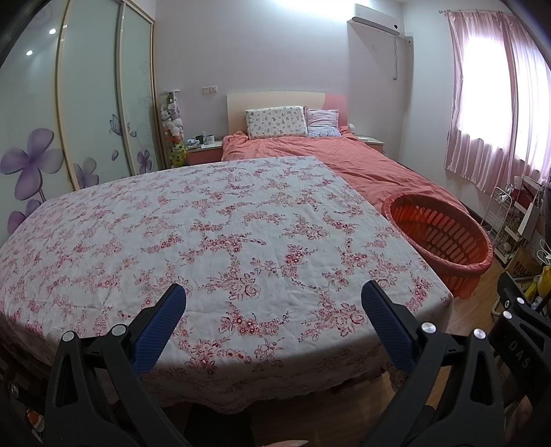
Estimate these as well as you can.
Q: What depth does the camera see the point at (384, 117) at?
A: The camera is 254.2 centimeters from the point at (384, 117).
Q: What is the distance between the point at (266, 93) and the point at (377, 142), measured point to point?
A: About 153.1 centimeters.
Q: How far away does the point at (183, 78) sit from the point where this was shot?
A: 189.5 centimeters from the camera.
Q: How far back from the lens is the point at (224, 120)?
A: Depth: 228.1 centimeters.
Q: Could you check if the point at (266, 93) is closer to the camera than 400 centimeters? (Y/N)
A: Y
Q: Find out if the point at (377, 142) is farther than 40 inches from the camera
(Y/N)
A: Y
